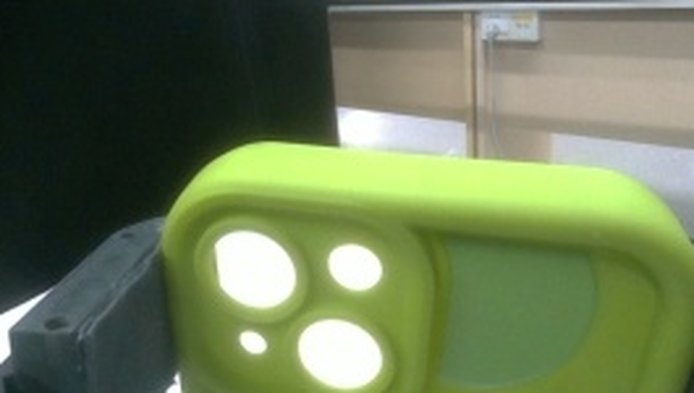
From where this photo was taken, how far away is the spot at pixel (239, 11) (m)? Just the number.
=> 1.474
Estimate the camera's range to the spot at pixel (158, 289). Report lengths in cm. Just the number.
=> 8.7
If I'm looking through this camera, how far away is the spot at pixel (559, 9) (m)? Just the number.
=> 1.522
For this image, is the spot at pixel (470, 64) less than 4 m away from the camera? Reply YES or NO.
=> YES
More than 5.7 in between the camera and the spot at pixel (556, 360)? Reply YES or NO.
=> NO
